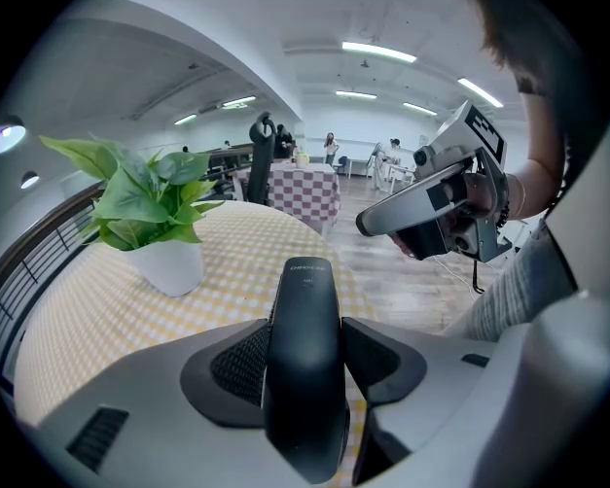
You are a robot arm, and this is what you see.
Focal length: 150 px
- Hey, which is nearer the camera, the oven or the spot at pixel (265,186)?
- Not found.
